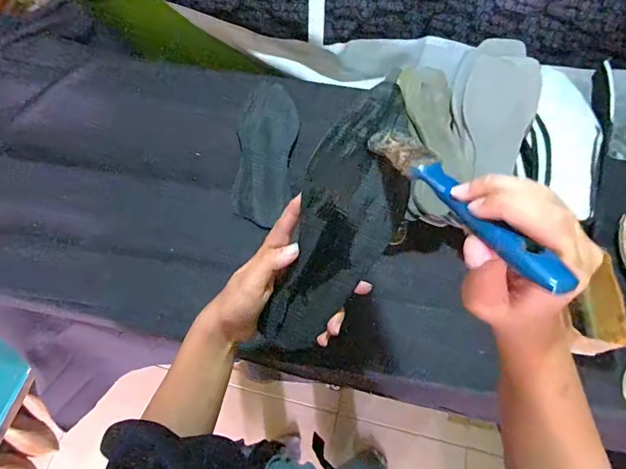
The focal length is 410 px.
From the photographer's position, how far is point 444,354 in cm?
77.2

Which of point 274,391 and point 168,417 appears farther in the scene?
point 274,391

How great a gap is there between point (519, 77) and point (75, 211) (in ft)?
2.576

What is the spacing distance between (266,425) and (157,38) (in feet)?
3.702

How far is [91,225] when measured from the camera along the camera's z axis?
0.780m

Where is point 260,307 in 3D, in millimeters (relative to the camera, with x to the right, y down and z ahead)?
(-45, 62, 345)

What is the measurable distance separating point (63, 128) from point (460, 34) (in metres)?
0.788

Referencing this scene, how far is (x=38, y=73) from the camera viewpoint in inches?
27.23

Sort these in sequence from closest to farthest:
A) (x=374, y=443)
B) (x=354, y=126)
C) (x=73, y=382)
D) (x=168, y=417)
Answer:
(x=354, y=126), (x=168, y=417), (x=73, y=382), (x=374, y=443)

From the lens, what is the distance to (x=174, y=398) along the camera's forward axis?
0.380 metres

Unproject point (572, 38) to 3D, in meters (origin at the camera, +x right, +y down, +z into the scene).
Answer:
(0.481, -0.366, 0.777)

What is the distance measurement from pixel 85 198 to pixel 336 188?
64.8 centimetres

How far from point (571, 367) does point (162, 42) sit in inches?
34.82

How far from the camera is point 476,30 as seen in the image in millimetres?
811

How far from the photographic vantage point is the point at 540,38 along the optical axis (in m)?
0.783

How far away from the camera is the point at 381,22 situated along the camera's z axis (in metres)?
0.811

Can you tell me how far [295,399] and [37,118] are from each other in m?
1.053

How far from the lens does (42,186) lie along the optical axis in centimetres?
72.0

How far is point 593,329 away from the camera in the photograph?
21.07 inches

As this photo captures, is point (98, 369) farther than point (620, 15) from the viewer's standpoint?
Yes

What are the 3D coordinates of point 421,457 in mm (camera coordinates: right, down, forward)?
(320, 662, 1238)

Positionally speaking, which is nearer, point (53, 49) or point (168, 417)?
point (168, 417)

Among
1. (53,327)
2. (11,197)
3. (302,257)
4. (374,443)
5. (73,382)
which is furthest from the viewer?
(374,443)
